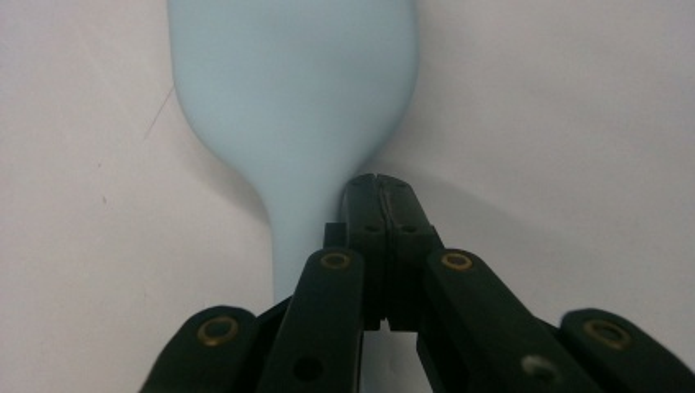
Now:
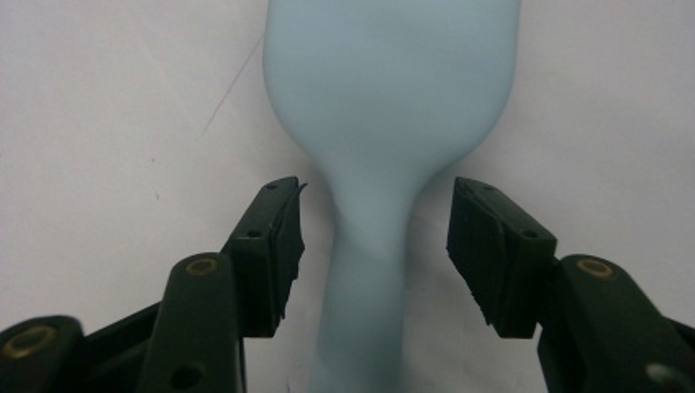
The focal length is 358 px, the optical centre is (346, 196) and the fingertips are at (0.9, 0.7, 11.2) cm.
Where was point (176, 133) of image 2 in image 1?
[120, 138]
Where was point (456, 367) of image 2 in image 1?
[384, 365]
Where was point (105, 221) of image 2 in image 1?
[58, 224]
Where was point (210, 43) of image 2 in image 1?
[150, 48]
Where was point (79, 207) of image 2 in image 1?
[33, 210]
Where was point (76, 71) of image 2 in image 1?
[27, 79]
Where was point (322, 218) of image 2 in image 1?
[252, 221]
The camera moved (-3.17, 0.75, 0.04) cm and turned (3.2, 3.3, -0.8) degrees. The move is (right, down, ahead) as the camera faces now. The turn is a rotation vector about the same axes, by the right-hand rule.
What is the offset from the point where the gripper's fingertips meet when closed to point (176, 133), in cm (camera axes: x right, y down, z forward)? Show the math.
In image 1: (120, 138)
Lens distortion: small
Corrected for the turn = (120, 138) rotated by (-3.2, -3.3, 0.8) degrees = (93, 153)
Shift in x = 93 − 176 = -83 px
Pixels from centre = 93 − 346 = -253 px
Depth = (focal length × move right − pixels from centre × move ahead) ÷ shift = (358 × (-3.17) − (-253) × 0.04) ÷ (-83) = (-1134.86 − (-10.12)) ÷ (-83) = -1124.74 ÷ (-83) = 13.6 cm
Right of the camera = (x − centre x) × depth ÷ focal length = (176 − 346) × 13.6 ÷ 358 = -6.5 cm
Down from the camera = (y − centre y) × depth ÷ focal length = (133 − 196) × 13.6 ÷ 358 = -2.4 cm
From the fingertips = (right, down, depth) − fingertips = (-6.5, -2.4, 13.6) − (0.9, 0.7, 11.2) = (-7.4, -3.1, 2.4) cm
Between the fingers? no
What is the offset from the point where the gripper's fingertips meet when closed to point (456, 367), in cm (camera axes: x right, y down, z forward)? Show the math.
In image 1: (384, 365)
Lens distortion: small
Corrected for the turn = (384, 365) rotated by (-3.2, -3.3, 0.8) degrees = (361, 390)
Shift in x = 361 − 456 = -95 px
Pixels from centre = 361 − 346 = 15 px
Depth = (focal length × move right − pixels from centre × move ahead) ÷ shift = (358 × (-3.17) − 15 × 0.04) ÷ (-95) = (-1134.86 − 0.6) ÷ (-95) = -1135.46 ÷ (-95) = 12.0 cm
Right of the camera = (x − centre x) × depth ÷ focal length = (456 − 346) × 12.0 ÷ 358 = 3.7 cm
Down from the camera = (y − centre y) × depth ÷ focal length = (367 − 196) × 12.0 ÷ 358 = 5.7 cm
From the fingertips = (right, down, depth) − fingertips = (3.7, 5.7, 12.0) − (0.9, 0.7, 11.2) = (2.8, 5.0, 0.8) cm
Between the fingers? no
